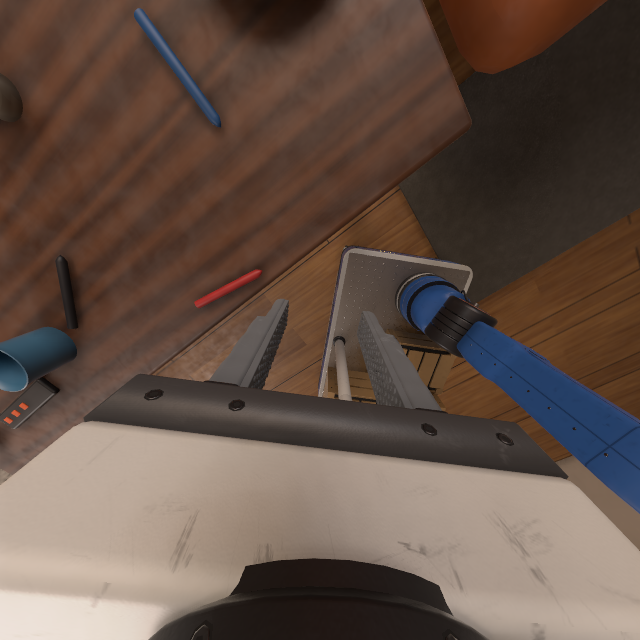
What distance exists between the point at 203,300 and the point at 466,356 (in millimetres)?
599

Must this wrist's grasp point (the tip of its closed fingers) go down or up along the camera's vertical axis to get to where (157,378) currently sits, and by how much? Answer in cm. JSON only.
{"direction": "down", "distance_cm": 2.1}

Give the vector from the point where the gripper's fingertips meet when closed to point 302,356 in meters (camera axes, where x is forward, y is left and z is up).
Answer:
(1.222, 0.110, -0.225)

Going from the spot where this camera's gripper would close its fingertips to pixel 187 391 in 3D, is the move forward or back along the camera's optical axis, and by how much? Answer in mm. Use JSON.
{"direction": "back", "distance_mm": 137}

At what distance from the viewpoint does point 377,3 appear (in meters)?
0.305

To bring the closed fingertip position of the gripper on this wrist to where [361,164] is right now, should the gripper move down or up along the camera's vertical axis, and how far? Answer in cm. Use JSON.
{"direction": "up", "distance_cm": 24.5}

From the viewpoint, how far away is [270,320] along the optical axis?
154mm

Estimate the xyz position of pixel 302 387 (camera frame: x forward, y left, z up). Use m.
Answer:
(1.517, 0.113, -0.437)

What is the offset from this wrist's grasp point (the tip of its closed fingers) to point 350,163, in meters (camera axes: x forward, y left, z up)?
(0.164, -0.045, 0.247)

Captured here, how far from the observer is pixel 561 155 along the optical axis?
1.005 metres

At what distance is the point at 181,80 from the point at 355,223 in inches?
35.54

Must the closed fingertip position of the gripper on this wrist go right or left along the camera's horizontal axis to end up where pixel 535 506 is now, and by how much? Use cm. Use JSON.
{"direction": "right", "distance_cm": 4.6}

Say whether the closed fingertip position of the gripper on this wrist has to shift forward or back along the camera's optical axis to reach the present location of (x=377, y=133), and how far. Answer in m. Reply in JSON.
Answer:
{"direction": "forward", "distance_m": 0.148}

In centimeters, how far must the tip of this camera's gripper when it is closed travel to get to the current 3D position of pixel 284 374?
134.0

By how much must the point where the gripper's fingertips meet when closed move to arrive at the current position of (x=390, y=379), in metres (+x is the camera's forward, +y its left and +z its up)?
(-0.093, -0.031, -0.031)

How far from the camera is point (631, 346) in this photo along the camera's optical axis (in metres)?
1.351

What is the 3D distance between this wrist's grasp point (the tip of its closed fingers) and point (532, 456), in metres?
0.158

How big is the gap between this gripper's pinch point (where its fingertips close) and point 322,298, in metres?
1.087

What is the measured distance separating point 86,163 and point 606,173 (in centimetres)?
179.8

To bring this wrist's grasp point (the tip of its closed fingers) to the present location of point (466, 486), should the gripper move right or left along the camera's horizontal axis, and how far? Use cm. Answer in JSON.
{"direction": "right", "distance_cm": 3.1}
